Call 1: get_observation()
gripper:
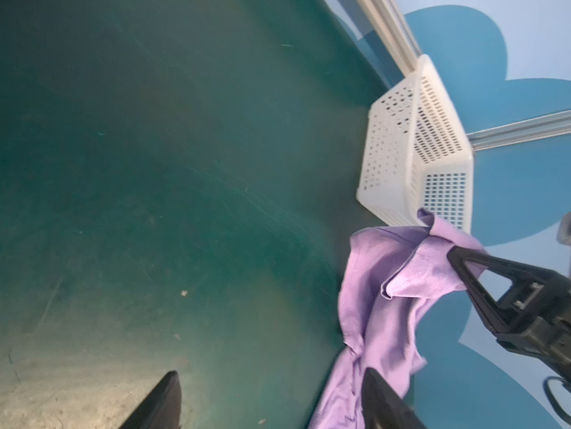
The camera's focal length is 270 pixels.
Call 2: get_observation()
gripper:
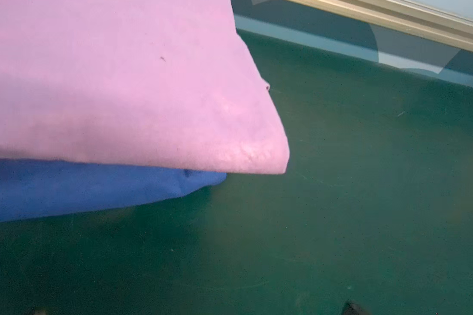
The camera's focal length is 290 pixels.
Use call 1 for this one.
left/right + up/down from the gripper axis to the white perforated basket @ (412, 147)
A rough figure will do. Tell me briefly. 20 centimeters to the right and 0 centimeters up, roughly.
